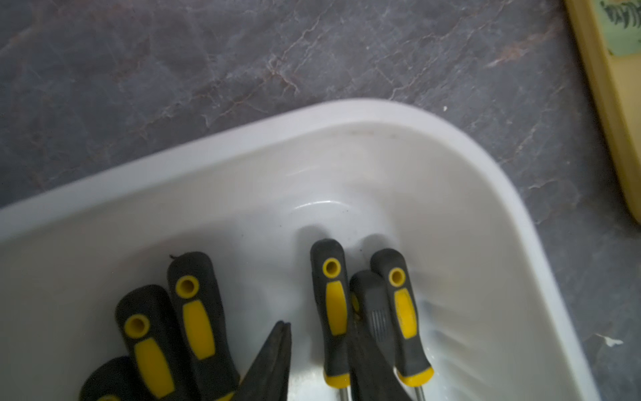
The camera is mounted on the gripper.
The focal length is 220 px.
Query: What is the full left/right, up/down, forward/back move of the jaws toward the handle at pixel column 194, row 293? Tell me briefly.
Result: That's 1.9 inches to the left, 0.7 inches up and 0.1 inches forward.
